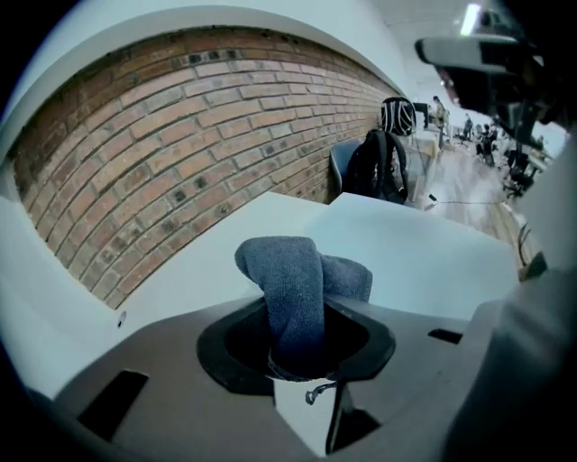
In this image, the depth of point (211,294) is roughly 25cm.
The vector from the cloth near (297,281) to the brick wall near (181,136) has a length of 49cm.
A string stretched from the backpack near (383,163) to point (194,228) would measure 83cm.
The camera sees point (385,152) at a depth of 52cm.
